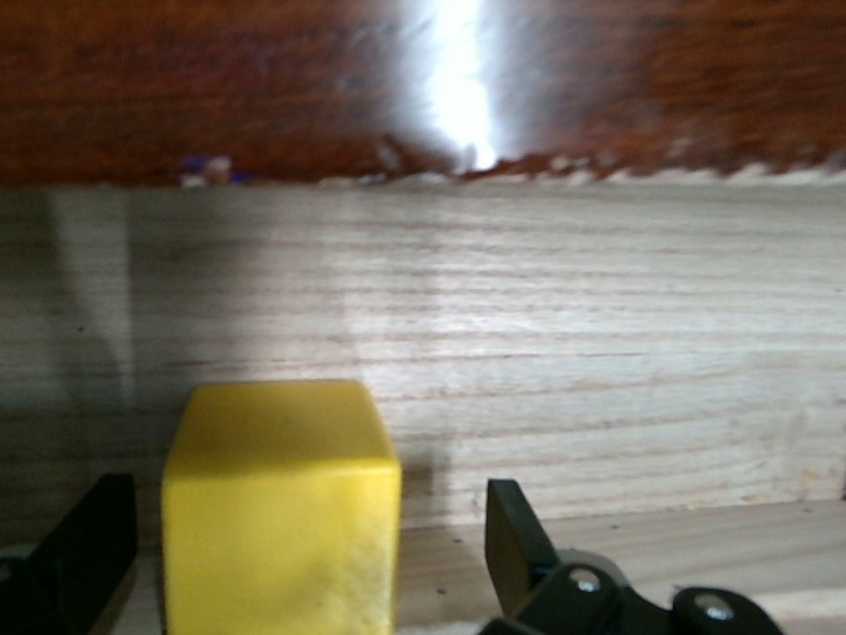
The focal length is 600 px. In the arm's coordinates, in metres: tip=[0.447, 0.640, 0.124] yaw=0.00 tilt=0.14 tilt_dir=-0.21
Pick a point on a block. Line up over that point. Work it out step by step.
Block: pixel (281, 475)
Spot straight below the gripper: (316, 493)
Offset right in the picture: about -0.010 m
Offset up in the picture: about 0.025 m
Picture right, in the arm's axes = (cos(yaw), sin(yaw)) = (cos(0.00), sin(0.00)) = (1.000, 0.000)
Picture up, in the arm's axes = (-sin(yaw), cos(yaw)) = (0.000, 1.000)
Move = offset right * picture right + offset up * picture up = -0.010 * (1.000, 0.000) + 0.025 * (0.000, 1.000) = (-0.010, 0.025) m
Target = tip + move = (0.447, 0.640) + (-0.010, 0.025) = (0.437, 0.665) m
Distance to move = sqrt((-0.010)^2 + 0.025^2) = 0.027 m
Lined up before moving (within 0.02 m)? 0.027 >= 0.02, so no
